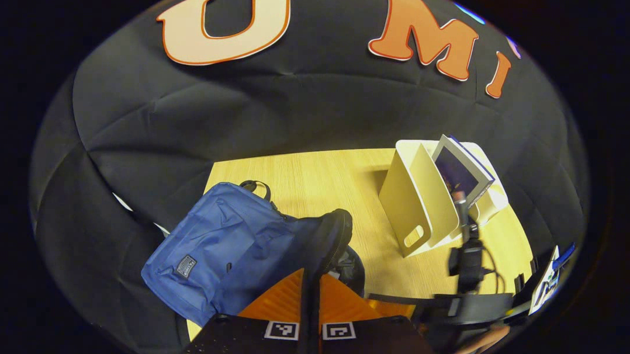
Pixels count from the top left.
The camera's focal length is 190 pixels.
The depth of the wooden bench located at column 331, row 179 is 57.5 cm.
The spot at pixel column 355, row 103 sits 47.4 cm from the camera.
In this photo, of the spot at pixel column 434, row 98 and the spot at pixel column 186, row 235, the one closer to the camera is the spot at pixel column 186, row 235.
The camera sees the spot at pixel column 390, row 103 at a depth of 48.1 cm.
The picture puts the spot at pixel column 362, row 160 at a depth of 64.2 cm.
The distance from the camera to the spot at pixel column 231, row 173 is 58.6 cm.
The z-distance from the camera to the spot at pixel column 182, row 183 is 54.4 cm.
